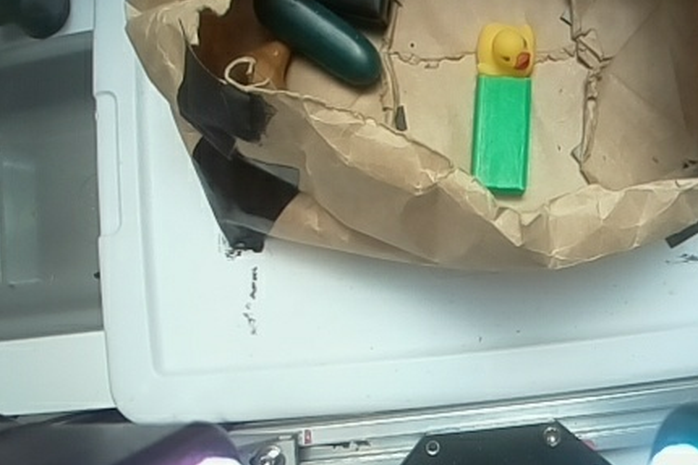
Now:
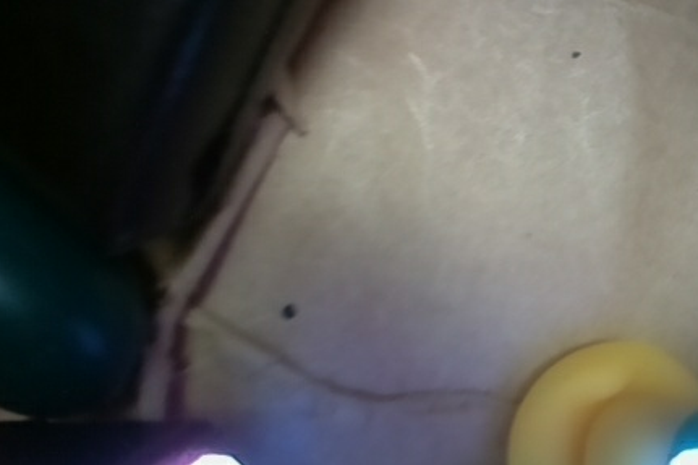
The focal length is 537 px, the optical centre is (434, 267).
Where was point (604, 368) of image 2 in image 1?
[490, 26]
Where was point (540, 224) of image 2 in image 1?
[465, 4]
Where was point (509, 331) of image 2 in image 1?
[467, 31]
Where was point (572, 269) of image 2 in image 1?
[477, 12]
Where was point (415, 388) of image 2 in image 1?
[448, 52]
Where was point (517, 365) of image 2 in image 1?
[472, 39]
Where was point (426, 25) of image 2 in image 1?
out of view
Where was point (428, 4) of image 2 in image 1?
out of view
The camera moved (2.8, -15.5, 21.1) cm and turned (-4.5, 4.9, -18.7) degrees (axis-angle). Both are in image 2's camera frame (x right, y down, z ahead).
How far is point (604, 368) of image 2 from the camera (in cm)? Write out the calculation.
Same point in image 1: (490, 26)
Lens distortion: small
Corrected for the turn = (490, 26) rotated by (4.5, -4.9, 18.7) degrees = (529, 2)
Disparity in y = 2 - 368 = -366 px
Pixels from centre = 2 - 267 = -265 px
Depth = (focal length * move down - pixels from centre * move ahead) / disparity = (537 * (-15.5) - (-265) * 21.1) / (-366) = (-8323.5 - (-5591.5)) / (-366) = -2732 / (-366) = 7.5 cm
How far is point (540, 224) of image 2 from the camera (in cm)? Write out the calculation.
Same point in image 1: (465, 4)
Lens distortion: small
Corrected for the turn = (465, 4) rotated by (4.5, -4.9, 18.7) degrees = (513, -30)
Disparity in y = -30 - 224 = -254 px
Pixels from centre = -30 - 267 = -297 px
Depth = (focal length * move down - pixels from centre * move ahead) / disparity = (537 * (-15.5) - (-297) * 21.1) / (-254) = (-8323.5 - (-6266.7)) / (-254) = -2056.8 / (-254) = 8.1 cm
